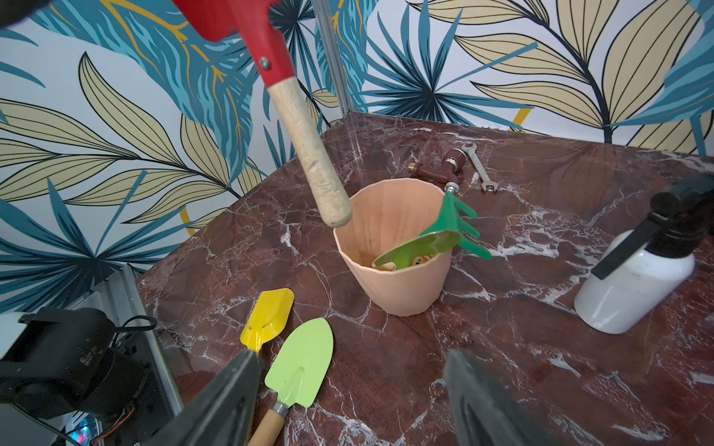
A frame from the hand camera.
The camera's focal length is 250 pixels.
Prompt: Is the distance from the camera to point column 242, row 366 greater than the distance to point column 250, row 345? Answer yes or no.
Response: No.

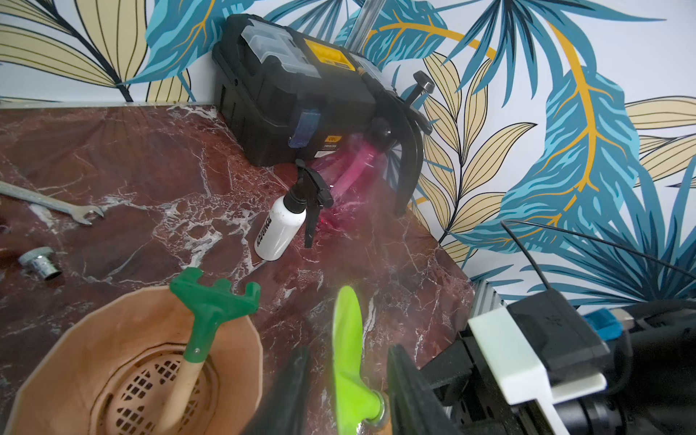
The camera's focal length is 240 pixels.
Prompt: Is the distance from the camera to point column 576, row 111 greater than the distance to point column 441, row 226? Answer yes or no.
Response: No.

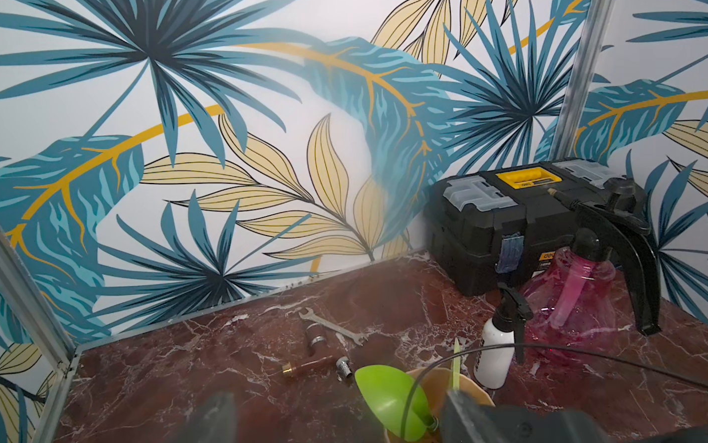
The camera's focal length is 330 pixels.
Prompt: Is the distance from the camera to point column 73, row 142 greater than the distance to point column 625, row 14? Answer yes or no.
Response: No.

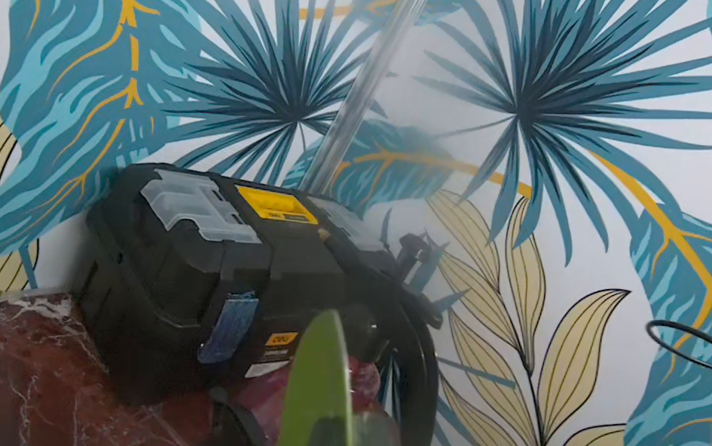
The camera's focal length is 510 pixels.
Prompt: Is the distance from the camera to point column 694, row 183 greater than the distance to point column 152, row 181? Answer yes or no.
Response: Yes.

